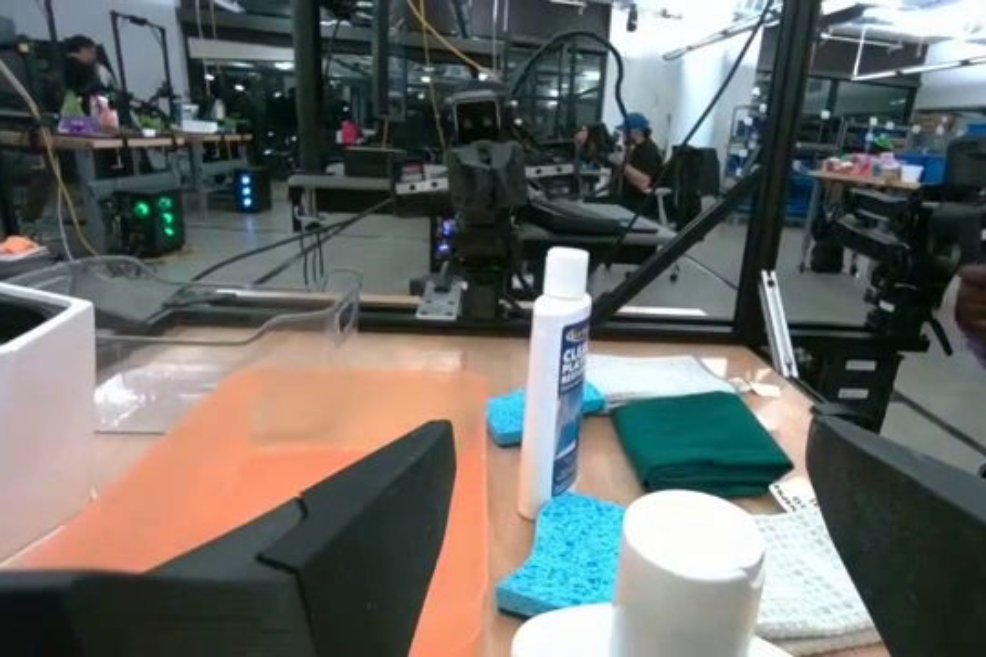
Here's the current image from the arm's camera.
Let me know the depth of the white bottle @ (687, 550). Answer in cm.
10.5
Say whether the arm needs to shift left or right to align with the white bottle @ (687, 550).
right
